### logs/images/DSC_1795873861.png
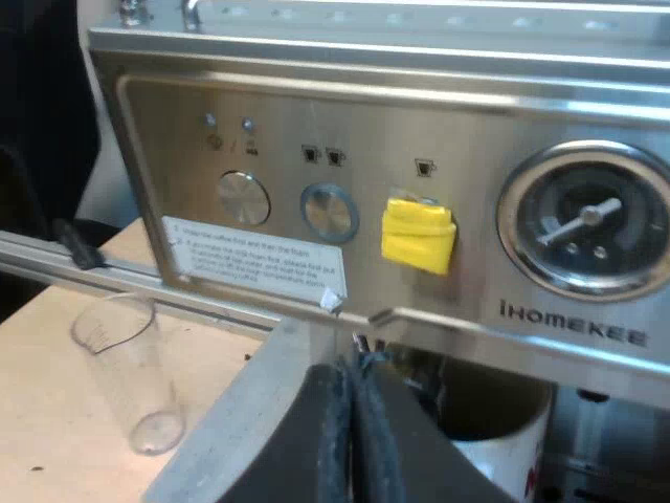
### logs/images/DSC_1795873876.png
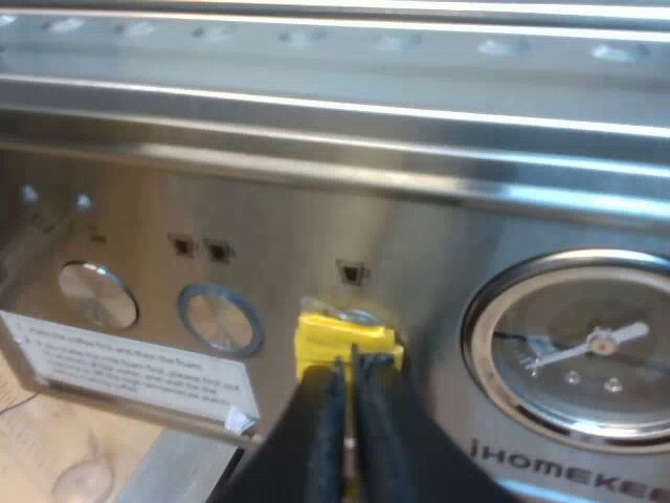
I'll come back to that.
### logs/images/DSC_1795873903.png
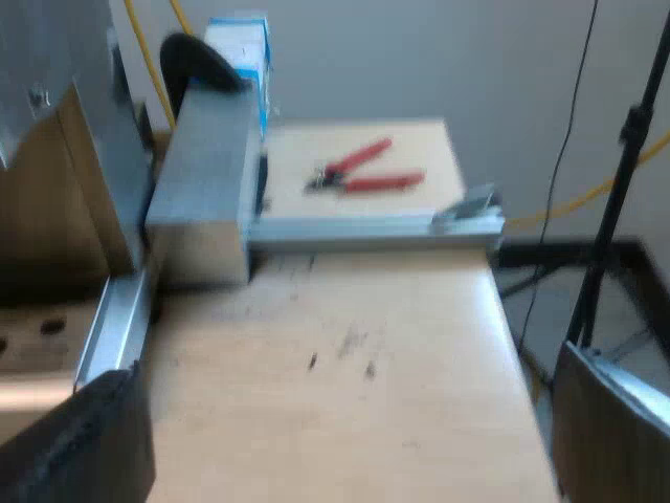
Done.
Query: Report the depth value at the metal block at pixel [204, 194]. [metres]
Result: 0.572 metres
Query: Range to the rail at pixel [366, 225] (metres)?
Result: 0.618 metres
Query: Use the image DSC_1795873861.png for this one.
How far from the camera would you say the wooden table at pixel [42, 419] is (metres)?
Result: 0.513 metres
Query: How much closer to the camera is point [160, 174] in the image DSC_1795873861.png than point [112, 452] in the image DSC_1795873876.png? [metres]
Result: 0.231 metres
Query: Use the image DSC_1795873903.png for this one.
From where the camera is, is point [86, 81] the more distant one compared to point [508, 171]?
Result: nope
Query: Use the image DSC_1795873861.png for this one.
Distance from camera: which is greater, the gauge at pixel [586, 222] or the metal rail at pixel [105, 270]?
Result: the metal rail
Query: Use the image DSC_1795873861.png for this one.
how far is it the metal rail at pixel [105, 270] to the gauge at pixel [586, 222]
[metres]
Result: 0.575 metres
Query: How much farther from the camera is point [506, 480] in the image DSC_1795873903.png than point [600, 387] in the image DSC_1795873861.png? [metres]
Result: 0.243 metres
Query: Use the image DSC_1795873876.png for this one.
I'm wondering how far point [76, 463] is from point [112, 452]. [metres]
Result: 0.024 metres
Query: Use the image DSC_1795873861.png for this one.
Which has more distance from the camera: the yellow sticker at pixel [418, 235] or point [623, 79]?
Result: the yellow sticker at pixel [418, 235]
